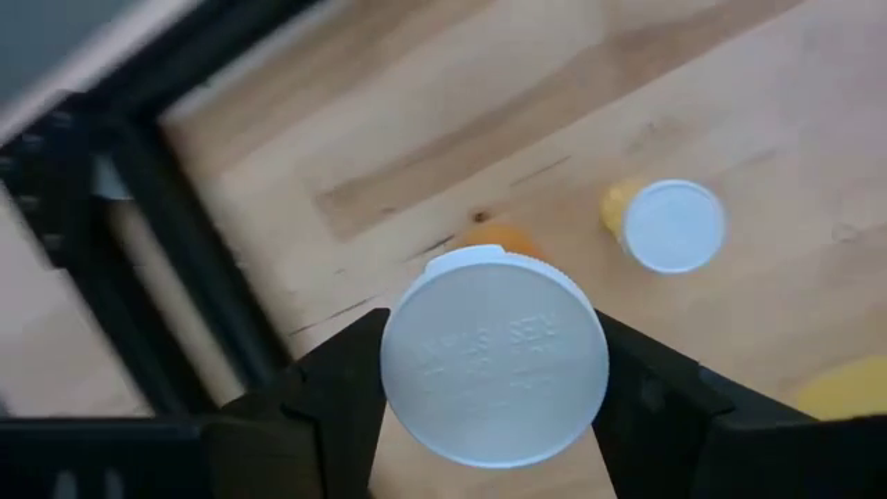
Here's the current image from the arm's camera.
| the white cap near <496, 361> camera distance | 9.4 centimetres |
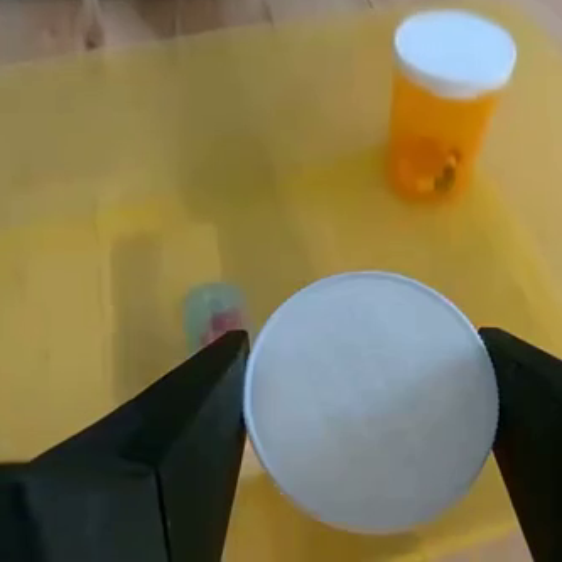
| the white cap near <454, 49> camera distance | 19.0 centimetres |
